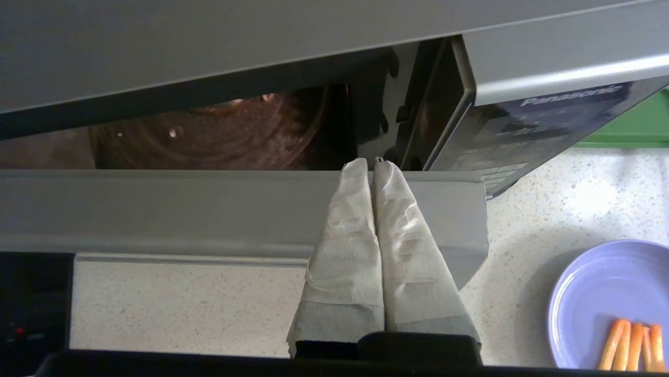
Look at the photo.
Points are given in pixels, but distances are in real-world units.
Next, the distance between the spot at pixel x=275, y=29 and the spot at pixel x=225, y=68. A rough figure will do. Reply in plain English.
I'd say 3 centimetres.

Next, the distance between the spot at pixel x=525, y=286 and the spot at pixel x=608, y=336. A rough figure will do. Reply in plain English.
I'd say 9 centimetres.

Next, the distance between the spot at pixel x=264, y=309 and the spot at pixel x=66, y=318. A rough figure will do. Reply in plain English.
I'd say 24 centimetres.

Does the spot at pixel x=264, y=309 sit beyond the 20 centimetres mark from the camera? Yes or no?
yes

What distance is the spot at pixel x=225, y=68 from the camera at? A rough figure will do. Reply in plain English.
Looks like 16 centimetres.

